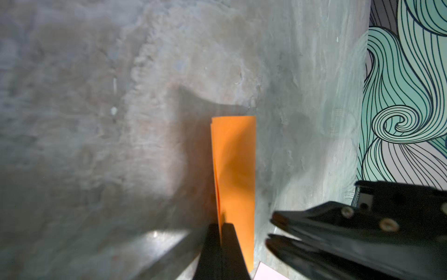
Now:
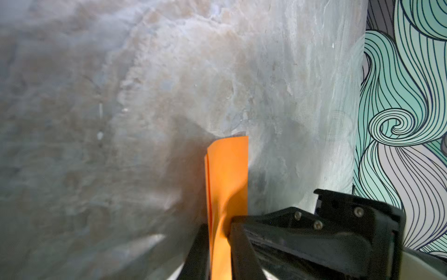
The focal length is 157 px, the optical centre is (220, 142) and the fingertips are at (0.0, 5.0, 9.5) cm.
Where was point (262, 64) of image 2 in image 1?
[269, 52]
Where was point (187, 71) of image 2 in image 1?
[198, 53]
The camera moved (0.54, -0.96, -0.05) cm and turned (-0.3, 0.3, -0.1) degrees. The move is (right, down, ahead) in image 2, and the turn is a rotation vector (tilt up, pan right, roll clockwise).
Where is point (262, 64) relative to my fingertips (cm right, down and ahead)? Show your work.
In image 1: (269, 52)
Lens distortion: small
Corrected for the turn = (269, 52) rotated by (0.3, -0.3, 0.1) degrees = (268, 51)
Shift in y = 51 − 64 = -13 px
Pixels from centre = 51 − 142 = -91 px
Depth = (focal length × move down − pixels from centre × move ahead) ÷ shift = (157 × (-0.96) − (-91) × (-0.05)) ÷ (-13) = (-150.72 − 4.55) ÷ (-13) = -155.27 ÷ (-13) = 11.9 cm
Right of the camera ≈ 3.2 cm
Down from the camera ≈ -5.6 cm
From the fingertips = (right, down, depth) − fingertips = (3.2, -5.6, 11.9) − (0.0, 5.0, 9.5) = (3.2, -10.6, 2.4) cm
If I closed now, would that point be between the fingertips? no
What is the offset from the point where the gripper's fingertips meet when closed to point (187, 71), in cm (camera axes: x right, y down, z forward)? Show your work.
In image 1: (198, 53)
Lens distortion: small
Corrected for the turn = (198, 53) rotated by (0.3, -0.3, 0.1) degrees = (197, 52)
Shift in y = 52 − 71 = -19 px
Pixels from centre = 52 − 142 = -90 px
Depth = (focal length × move down − pixels from centre × move ahead) ÷ shift = (157 × (-0.96) − (-90) × (-0.05)) ÷ (-19) = (-150.72 − 4.5) ÷ (-19) = -155.22 ÷ (-19) = 8.2 cm
Right of the camera ≈ -1.7 cm
Down from the camera ≈ -3.5 cm
From the fingertips = (right, down, depth) − fingertips = (-1.7, -3.5, 8.2) − (0.0, 5.0, 9.5) = (-1.7, -8.5, -1.3) cm
If I closed now, would that point be between the fingertips? no
